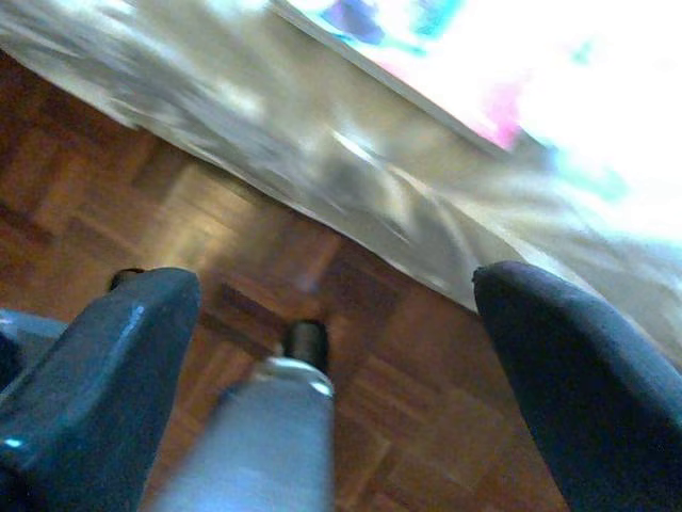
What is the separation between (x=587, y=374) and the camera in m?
0.065

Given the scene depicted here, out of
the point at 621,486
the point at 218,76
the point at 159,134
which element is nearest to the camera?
the point at 621,486

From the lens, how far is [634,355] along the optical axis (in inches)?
2.40

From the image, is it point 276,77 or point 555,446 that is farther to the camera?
point 276,77

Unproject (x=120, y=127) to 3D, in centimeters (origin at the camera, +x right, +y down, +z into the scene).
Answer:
(-32.7, -17.9, 62.8)

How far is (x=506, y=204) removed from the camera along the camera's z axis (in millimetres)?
214

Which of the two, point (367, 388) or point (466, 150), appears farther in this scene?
point (367, 388)

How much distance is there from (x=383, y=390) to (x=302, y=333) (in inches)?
6.33

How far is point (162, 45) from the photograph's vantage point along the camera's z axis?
0.240 meters

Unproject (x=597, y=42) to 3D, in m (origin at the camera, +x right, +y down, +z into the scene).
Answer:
(0.104, -0.084, 0.174)

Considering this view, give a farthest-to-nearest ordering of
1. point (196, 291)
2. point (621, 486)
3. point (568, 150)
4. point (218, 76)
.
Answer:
point (218, 76) > point (568, 150) > point (196, 291) > point (621, 486)

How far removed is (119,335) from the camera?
0.065 m

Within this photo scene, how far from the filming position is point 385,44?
0.183 meters

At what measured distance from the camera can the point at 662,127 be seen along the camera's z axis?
18.6 centimetres

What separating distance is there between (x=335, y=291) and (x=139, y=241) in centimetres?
30.8

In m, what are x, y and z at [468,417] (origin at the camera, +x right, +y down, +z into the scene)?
(0.198, 0.265, 0.671)

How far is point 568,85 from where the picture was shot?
17.8 cm

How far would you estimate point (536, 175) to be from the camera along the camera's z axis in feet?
0.654

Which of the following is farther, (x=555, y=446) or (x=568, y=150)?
(x=568, y=150)

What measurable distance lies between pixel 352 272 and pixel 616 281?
440 millimetres

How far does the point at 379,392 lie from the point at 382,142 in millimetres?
537

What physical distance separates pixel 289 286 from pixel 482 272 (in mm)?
569

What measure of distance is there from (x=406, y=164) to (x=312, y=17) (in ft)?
0.262
